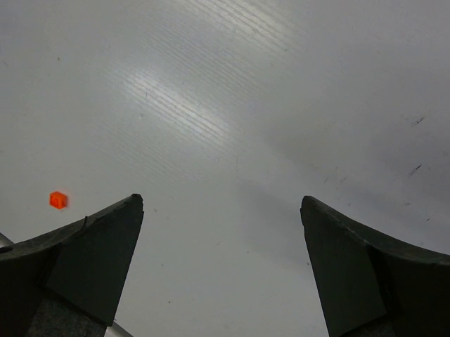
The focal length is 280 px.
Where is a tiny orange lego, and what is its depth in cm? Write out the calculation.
Position in the image: (58, 199)
Opposite edges: (50, 196), (67, 204)
Span in pixels = √((67 - 50)² + (204 - 196)²) = 19 px
Physical span ≈ 2.1 cm
Distance from the camera = focal length × physical span / span in pixels = 280 × 2.1 / 19 = 30.9 cm
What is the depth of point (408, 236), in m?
0.223
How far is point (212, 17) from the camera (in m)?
0.223
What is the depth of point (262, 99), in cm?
22.9
